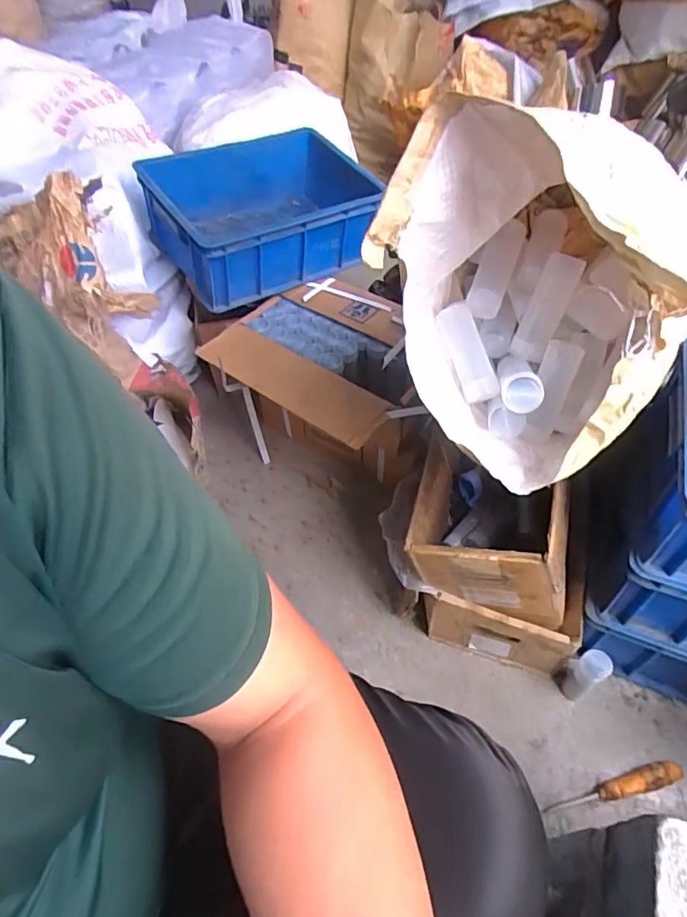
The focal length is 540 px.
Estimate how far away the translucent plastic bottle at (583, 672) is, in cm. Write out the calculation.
Endpoints: (559, 690), (609, 656)
Real size ≈ 8.7 cm
Size in pixels = √((609 − 559)² + (690 − 656)²) = 60 px
Depth = focal length × real size / size in pixels = 540 × 8.7 / 60 = 78.3 cm
